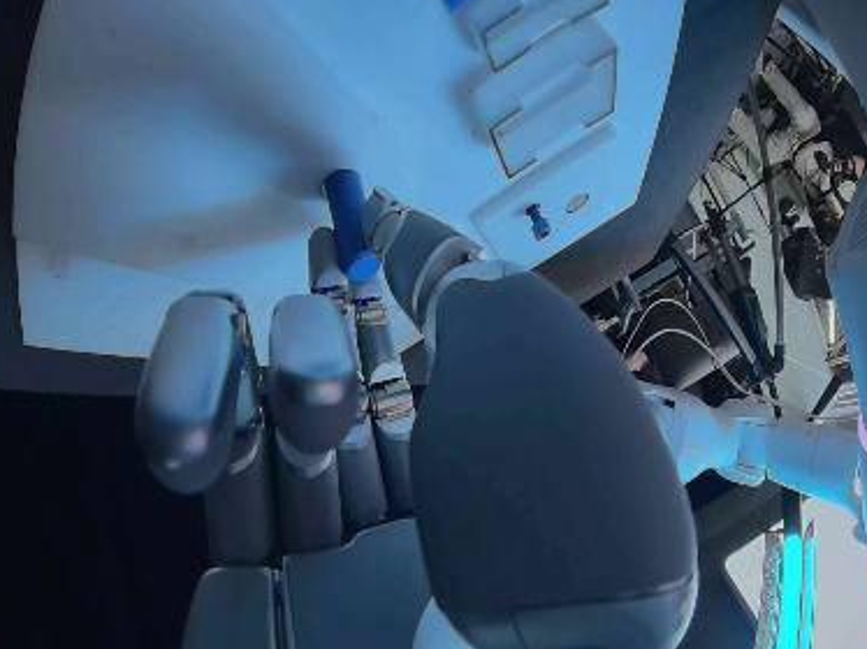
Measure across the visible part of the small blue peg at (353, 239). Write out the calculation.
Real size: about 4.2 cm
Edges: (338, 170), (362, 278)
Apparent size = sqrt((362 - 338)^2 + (278 - 170)^2) = 111 px
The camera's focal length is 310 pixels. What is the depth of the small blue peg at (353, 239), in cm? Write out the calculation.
Distance from the camera = focal length * real size / apparent size = 310 * 4.2 / 111 = 11.7 cm
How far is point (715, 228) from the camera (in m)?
0.591
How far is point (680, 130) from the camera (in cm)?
21.3
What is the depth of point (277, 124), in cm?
10.0
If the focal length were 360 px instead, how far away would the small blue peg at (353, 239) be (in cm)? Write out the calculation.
Distance from the camera = focal length * real size / apparent size = 360 * 4.2 / 111 = 13.6 cm
